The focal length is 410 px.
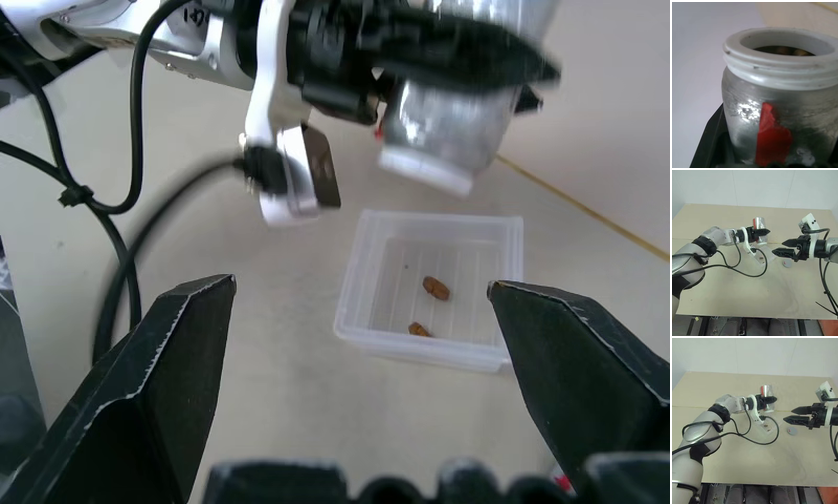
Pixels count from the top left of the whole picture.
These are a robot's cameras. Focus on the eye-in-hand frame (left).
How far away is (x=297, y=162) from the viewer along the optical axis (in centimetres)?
18.1

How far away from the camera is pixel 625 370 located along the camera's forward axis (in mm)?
61

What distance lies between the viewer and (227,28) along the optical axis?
0.631 feet

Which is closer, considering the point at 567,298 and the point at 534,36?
the point at 567,298

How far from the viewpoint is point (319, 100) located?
0.18 meters

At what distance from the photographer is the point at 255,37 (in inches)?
7.60

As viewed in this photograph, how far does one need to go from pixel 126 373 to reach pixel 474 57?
5.57 inches

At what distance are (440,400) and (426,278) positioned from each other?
0.08m

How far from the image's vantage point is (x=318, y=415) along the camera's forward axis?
25.5 cm

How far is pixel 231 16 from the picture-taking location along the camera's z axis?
0.620 ft

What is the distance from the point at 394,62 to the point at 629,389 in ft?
0.44

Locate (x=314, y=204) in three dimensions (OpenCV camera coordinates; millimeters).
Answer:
(-7, -21, 184)

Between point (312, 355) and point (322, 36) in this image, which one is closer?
point (322, 36)

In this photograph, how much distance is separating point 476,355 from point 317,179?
0.467 feet

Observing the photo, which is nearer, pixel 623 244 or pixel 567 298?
pixel 567 298

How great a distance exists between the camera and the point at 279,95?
0.18 meters

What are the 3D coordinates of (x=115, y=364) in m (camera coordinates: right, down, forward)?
(-0.032, 0.016, 0.061)
